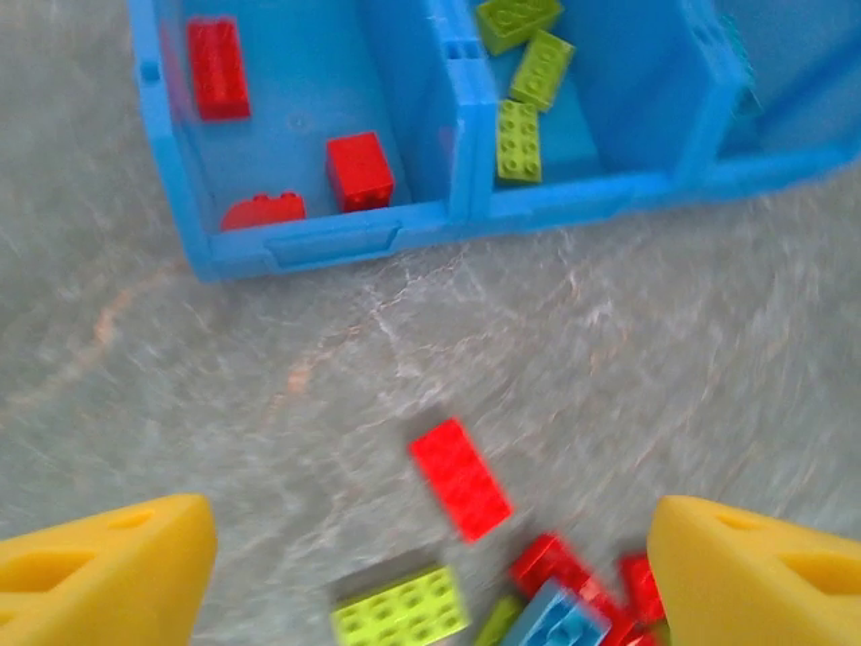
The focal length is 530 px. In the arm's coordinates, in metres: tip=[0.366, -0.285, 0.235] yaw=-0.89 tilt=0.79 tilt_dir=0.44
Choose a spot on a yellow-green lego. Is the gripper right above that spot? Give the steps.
Yellow-green lego: pixel (420, 611)
Where the gripper would land: (344, 503)
Gap right in the image ≈ 0.039 m
Gap up in the image ≈ -0.053 m
Image right, in the arm's axes = (cos(yaw), sin(yaw)) = (cos(-0.89), sin(-0.89)) = (0.629, -0.777)
Image up, in the arm's axes = (-sin(yaw), cos(yaw)) = (0.777, 0.629)
Move = gap right × image right + gap up × image up = 0.039 × (0.629, -0.777) + (-0.053) × (0.777, 0.629) = (-0.017, -0.064) m
Goal = tip + move = (0.366, -0.285) + (-0.017, -0.064) = (0.349, -0.349) m
Distance to move = √((-0.017)² + (-0.064)²) = 0.066 m
Lined up (within 0.02 m)? 0.066 ≥ 0.02, so no
